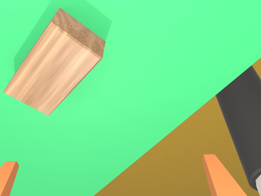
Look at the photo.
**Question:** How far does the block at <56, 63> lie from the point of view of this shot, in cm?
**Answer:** 21.1 centimeters

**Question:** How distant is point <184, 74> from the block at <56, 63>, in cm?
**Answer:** 12.8 centimeters

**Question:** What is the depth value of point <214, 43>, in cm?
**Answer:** 23.2 centimeters

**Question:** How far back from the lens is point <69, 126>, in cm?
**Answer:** 31.1 centimeters

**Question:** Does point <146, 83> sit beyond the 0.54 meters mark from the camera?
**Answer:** Nope

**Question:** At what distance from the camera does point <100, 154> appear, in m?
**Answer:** 0.349 meters

